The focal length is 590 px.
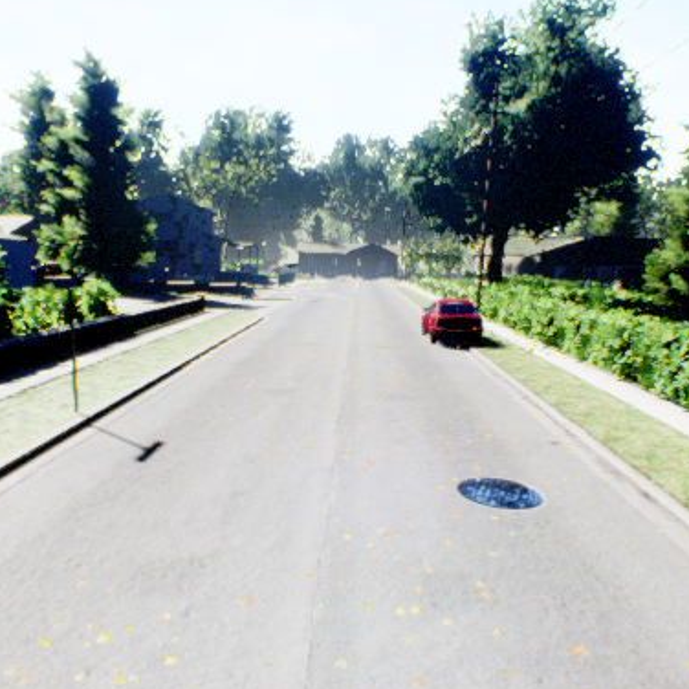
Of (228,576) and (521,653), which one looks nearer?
(521,653)

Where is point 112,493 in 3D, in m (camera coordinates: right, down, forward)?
(-2.92, 1.90, 7.26)

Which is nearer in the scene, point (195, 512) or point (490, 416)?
point (195, 512)

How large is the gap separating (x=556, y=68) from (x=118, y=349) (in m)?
40.4

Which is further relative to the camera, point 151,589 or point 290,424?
point 290,424

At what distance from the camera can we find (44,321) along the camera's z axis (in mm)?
16735

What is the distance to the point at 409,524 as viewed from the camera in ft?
21.9

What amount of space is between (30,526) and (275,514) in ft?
8.80

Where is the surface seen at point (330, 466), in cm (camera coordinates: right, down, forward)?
(-21, 183, 857)

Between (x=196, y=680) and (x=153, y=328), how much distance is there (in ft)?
66.2

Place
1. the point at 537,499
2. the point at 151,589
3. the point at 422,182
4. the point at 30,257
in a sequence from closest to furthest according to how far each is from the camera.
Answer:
the point at 151,589
the point at 537,499
the point at 30,257
the point at 422,182

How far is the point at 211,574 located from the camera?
17.9 ft

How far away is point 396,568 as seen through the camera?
5.69m

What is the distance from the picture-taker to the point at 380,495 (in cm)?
754

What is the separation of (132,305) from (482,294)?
65.8 feet

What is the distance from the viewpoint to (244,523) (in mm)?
6567

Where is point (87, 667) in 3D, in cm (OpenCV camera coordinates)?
(-188, 237, 410)

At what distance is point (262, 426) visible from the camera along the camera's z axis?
415 inches

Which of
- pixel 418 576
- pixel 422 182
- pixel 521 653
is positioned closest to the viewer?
pixel 521 653

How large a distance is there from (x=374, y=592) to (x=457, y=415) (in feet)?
23.1

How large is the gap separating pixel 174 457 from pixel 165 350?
379 inches

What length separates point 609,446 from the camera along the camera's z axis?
984 cm

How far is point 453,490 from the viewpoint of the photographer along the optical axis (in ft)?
25.7
